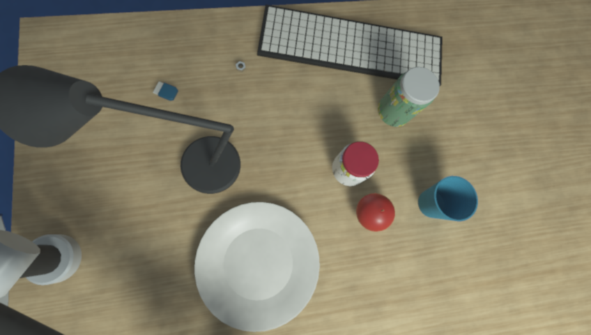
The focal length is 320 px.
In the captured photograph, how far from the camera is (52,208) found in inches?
24.62

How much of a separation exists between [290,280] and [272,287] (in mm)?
37

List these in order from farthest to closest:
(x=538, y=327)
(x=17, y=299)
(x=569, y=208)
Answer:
(x=569, y=208), (x=538, y=327), (x=17, y=299)

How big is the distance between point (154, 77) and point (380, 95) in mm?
505

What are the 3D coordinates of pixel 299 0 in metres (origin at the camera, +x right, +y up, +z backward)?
(0.021, 0.935, -1.817)

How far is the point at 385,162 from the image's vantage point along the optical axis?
0.716 m

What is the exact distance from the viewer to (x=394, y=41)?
2.528ft

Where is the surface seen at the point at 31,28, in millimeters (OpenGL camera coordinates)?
(-570, 300, -701)

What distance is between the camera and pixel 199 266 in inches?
23.96

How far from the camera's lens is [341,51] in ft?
2.449

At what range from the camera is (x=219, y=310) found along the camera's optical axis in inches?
23.47

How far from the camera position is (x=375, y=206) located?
621 mm

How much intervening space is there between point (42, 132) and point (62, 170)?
0.316 m

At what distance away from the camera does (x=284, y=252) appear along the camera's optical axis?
647 mm

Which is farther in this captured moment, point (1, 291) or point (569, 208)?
point (569, 208)
